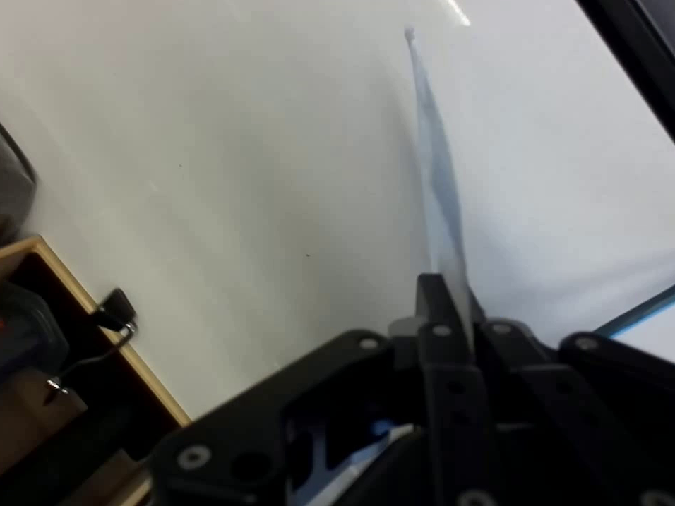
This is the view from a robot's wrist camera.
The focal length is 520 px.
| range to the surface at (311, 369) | 11 centimetres |
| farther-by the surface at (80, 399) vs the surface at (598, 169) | 24 centimetres |
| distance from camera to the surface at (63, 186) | 47 centimetres |
